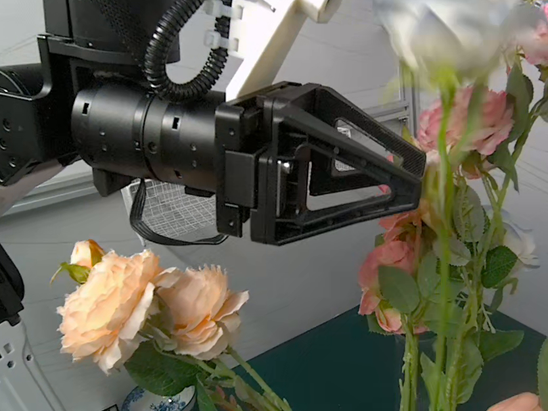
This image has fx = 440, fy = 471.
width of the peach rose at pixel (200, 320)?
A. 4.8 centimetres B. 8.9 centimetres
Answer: A
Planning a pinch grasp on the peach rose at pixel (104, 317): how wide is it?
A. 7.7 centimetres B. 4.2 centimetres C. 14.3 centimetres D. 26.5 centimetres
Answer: B
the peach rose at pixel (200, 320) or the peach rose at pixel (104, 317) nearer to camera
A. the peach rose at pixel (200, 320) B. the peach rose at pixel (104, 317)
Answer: B
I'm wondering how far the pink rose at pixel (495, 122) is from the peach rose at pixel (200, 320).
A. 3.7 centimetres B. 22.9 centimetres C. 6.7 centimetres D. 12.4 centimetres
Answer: B
